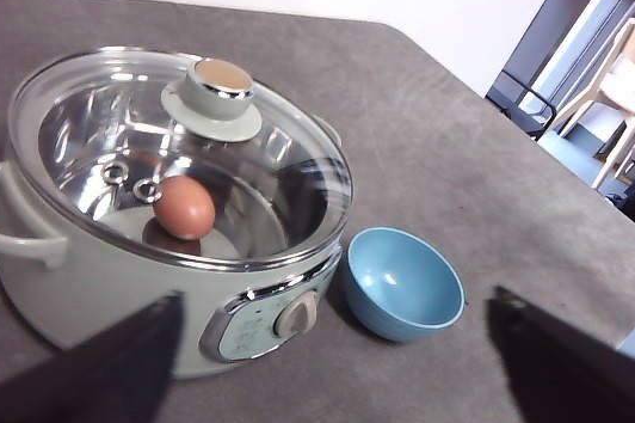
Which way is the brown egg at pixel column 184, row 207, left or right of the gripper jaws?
left
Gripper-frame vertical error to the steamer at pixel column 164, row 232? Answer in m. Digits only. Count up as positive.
-0.109
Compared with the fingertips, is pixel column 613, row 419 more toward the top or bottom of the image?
bottom
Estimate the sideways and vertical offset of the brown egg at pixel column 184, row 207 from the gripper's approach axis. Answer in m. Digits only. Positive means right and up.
(-0.120, -0.084)
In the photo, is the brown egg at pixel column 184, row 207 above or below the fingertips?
above
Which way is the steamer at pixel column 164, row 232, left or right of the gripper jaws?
left
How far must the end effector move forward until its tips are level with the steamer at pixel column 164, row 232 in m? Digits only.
0.287
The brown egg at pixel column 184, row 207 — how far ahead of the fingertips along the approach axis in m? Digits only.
0.278
